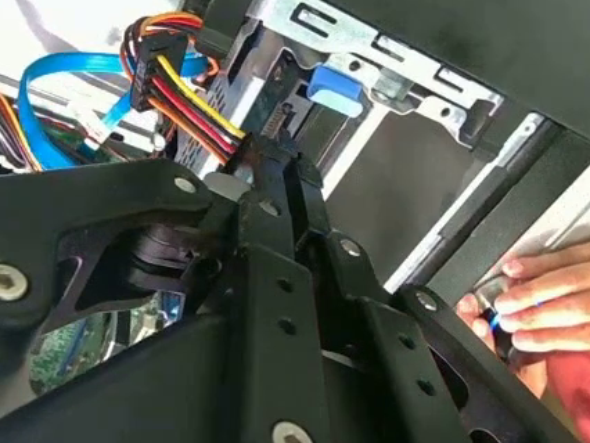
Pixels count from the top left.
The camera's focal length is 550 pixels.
Operator: How far would I have to move to get from point x=15, y=328 to point x=442, y=110 in a straight line (cm)? Number only.
Robot: 15
Operator: Point x=290, y=56 and point x=24, y=158: distance (cm)? Number only.
Robot: 15
Operator: What's the range from the camera to point x=442, y=110 (cm)? Number only.
Robot: 18
Operator: Which object, point x=290, y=56 or point x=135, y=277, has more distance to the camera?
Robot: point x=290, y=56
Operator: Estimate the camera's range to point x=15, y=328. [cm] Number only.
Robot: 6
Operator: Find the distance between point x=24, y=158 and the camera. [cm] Number only.
Robot: 25
Operator: Need depth of point x=556, y=313 from the camera. [cm] Number only.
Robot: 43
Operator: For this image, is point x=287, y=434 less than 12cm away from the camera?
Robot: yes
